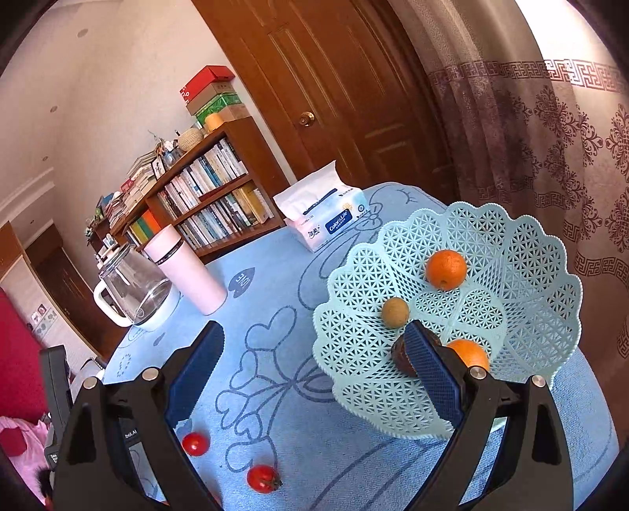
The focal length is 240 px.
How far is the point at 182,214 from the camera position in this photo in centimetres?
125.8

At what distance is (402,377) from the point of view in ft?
0.537

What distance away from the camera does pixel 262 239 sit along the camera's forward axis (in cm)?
52.9

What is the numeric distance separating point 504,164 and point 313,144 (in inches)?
33.68

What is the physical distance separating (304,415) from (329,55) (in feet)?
3.970

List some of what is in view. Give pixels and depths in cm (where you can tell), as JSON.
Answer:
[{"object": "pale blue lattice basket", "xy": [373, 252], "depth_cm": 24.4}, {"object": "small tan fruit", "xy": [395, 312], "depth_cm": 20.0}, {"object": "dark fruit", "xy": [399, 353]}]

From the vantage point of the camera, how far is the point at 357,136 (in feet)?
3.334

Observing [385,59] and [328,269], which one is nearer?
[328,269]

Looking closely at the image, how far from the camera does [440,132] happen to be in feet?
2.880

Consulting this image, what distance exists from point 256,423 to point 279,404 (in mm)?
31

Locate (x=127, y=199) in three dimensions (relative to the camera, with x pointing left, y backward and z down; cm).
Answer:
(129.6, -130.6, -41.0)

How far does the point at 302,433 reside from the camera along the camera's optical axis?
6.51 inches

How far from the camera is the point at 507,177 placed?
52.9 centimetres

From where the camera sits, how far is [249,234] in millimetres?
1233

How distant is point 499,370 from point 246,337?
286mm

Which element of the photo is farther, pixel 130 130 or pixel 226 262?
pixel 130 130

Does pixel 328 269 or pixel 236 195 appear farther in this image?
pixel 236 195

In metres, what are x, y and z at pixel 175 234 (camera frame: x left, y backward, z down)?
(0.221, -0.347, -0.037)
